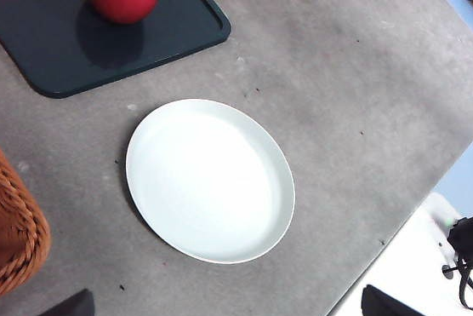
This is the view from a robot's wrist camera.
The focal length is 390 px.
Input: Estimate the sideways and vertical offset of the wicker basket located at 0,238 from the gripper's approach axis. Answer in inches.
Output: left 6.7 in; down 2.1 in
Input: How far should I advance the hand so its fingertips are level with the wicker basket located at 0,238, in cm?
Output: 15.7 cm
